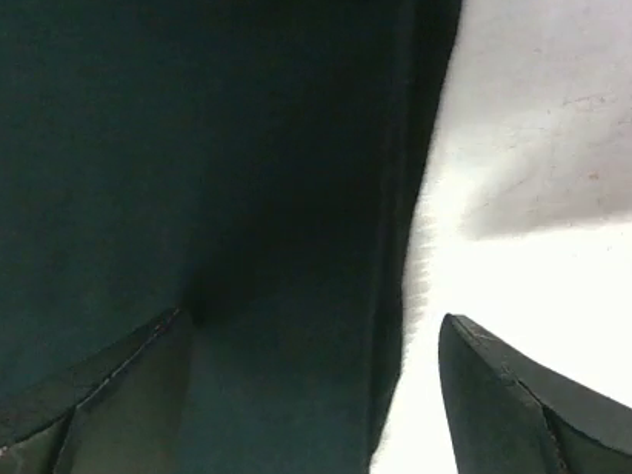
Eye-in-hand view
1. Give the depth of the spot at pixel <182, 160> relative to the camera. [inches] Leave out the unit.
6.1
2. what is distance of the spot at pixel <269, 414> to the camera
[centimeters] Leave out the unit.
20.2
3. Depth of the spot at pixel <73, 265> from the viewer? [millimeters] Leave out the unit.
180
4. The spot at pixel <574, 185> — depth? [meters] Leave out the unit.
0.147
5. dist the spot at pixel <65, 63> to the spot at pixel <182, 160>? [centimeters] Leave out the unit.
3.6
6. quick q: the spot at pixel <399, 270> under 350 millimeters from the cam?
Yes
